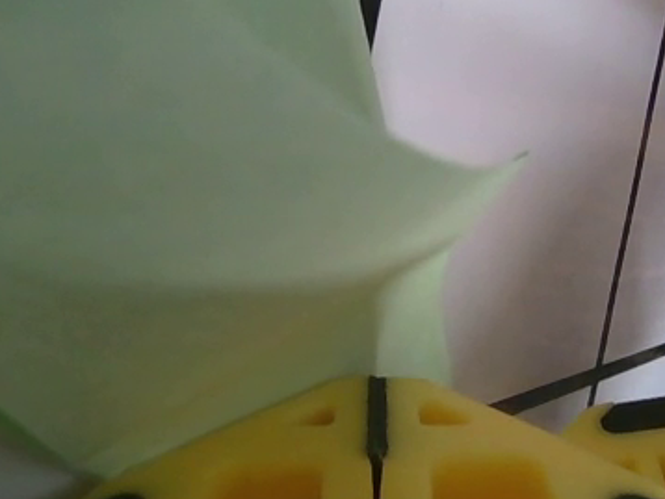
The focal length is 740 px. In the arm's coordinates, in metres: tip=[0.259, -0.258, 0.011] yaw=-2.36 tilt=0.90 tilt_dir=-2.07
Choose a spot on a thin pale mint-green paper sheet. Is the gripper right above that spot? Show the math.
Thin pale mint-green paper sheet: pixel (99, 197)
Spot straight below the gripper: (348, 398)
Gap right in the image ≈ -0.033 m
Gap up in the image ≈ 0.037 m
Image right, in the arm's axes = (cos(yaw), sin(yaw)) = (cos(-2.36), sin(-2.36)) = (-0.710, -0.704)
Image up, in the arm's axes = (-sin(yaw), cos(yaw)) = (0.704, -0.710)
Move = gap right × image right + gap up × image up = -0.033 × (-0.710, -0.704) + 0.037 × (0.704, -0.710) = (0.049, -0.003) m
Goal = tip + move = (0.259, -0.258) + (0.049, -0.003) = (0.308, -0.261) m
Distance to move = √(0.049² + (-0.003)²) = 0.049 m
Lined up (within 0.02 m)? 0.049 ≥ 0.02, so no
